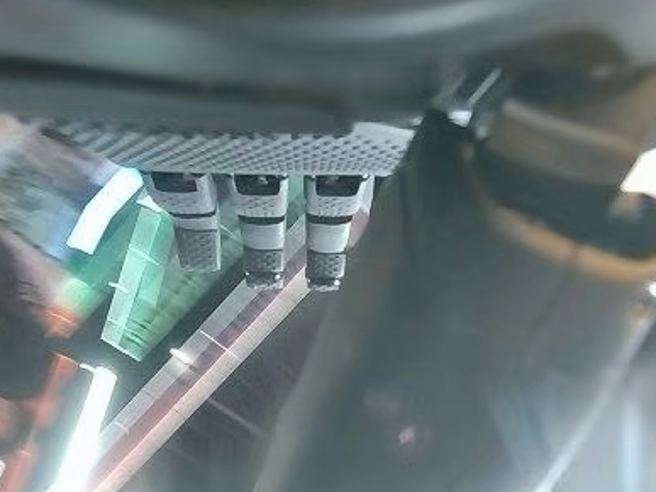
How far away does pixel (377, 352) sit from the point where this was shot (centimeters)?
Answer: 6.1 centimeters, roughly.
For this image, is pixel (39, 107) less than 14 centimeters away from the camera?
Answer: Yes.
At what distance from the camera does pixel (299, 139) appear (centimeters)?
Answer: Maybe 9.0 centimeters.
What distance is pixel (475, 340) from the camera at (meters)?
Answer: 0.057 meters, roughly.
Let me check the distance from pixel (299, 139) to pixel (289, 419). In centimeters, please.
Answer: About 4.6 centimeters.
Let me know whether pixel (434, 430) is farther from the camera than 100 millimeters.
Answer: No.
